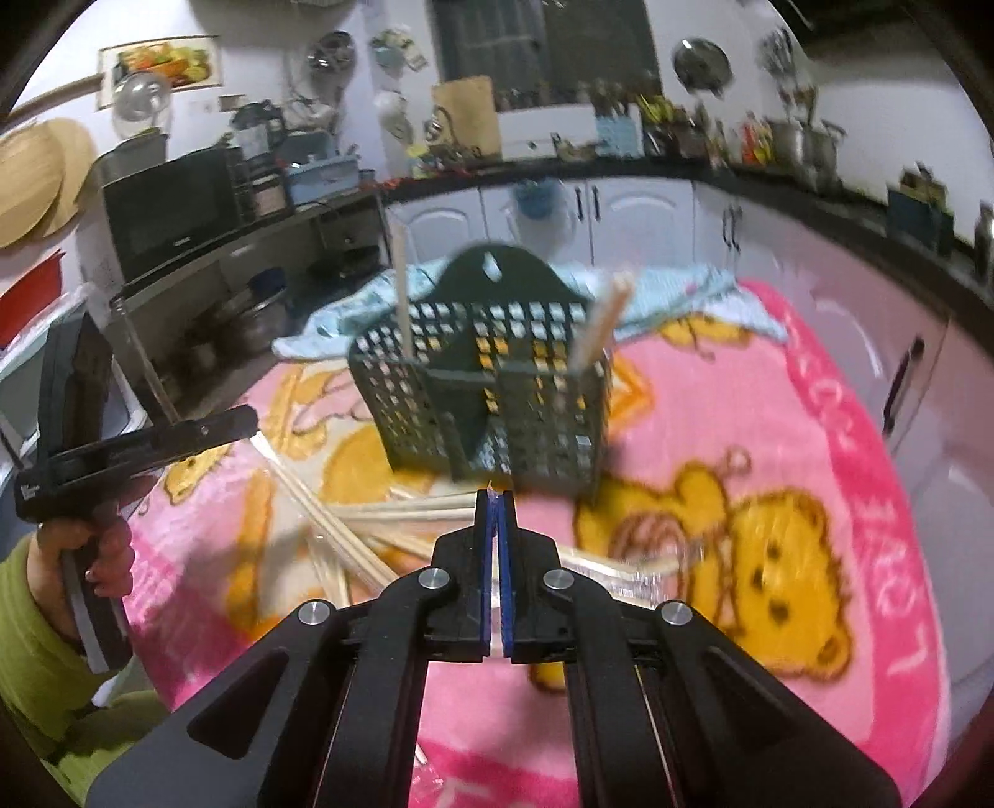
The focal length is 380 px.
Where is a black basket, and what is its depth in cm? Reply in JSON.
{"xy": [529, 416], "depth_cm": 22.9}
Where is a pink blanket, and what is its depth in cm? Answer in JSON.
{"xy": [743, 444], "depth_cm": 26.7}
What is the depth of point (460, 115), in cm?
151.1
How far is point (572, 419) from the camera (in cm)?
21.8
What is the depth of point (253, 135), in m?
0.789
